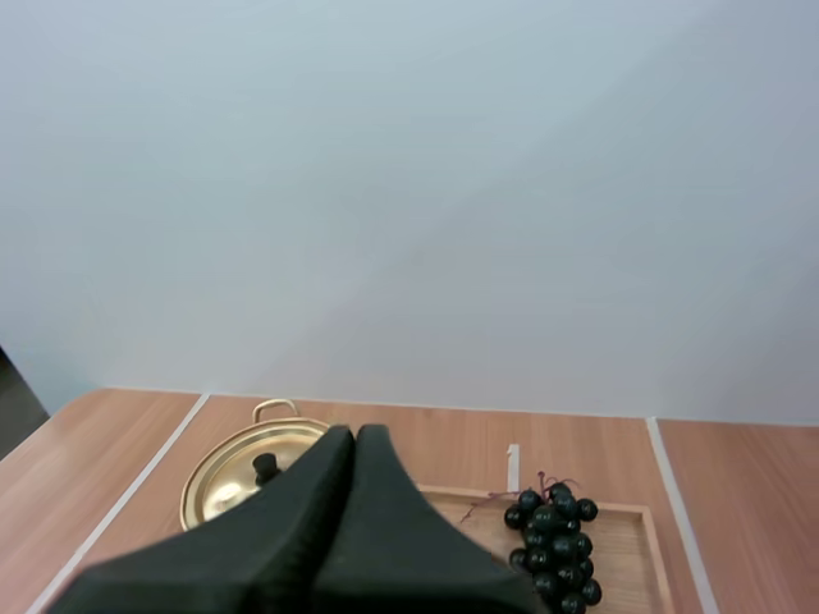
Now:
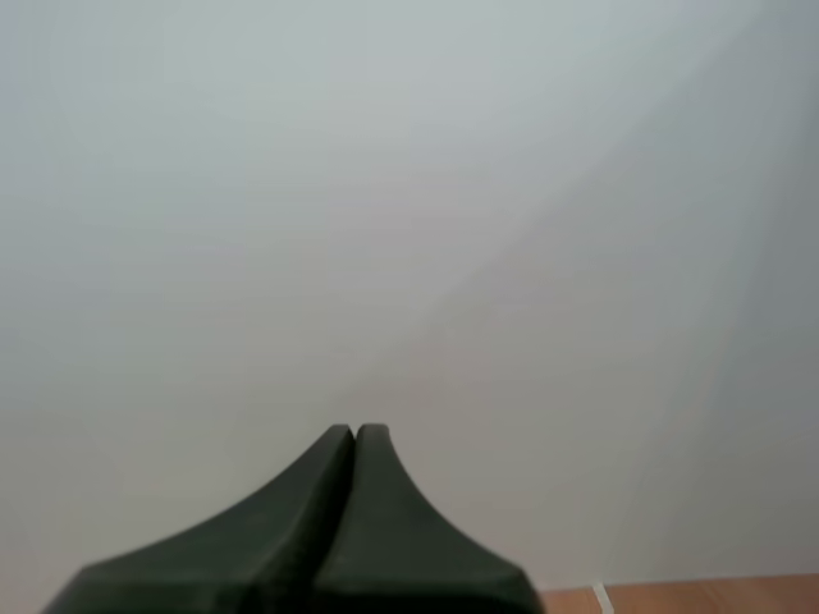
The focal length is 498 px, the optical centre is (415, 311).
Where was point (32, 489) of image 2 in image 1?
[165, 299]
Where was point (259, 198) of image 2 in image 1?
[347, 25]
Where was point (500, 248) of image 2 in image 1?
[614, 91]
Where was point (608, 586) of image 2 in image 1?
[660, 420]
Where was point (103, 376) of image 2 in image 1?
[209, 208]
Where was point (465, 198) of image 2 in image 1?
[581, 28]
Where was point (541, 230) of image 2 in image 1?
[666, 70]
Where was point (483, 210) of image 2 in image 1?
[600, 43]
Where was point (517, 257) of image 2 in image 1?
[631, 102]
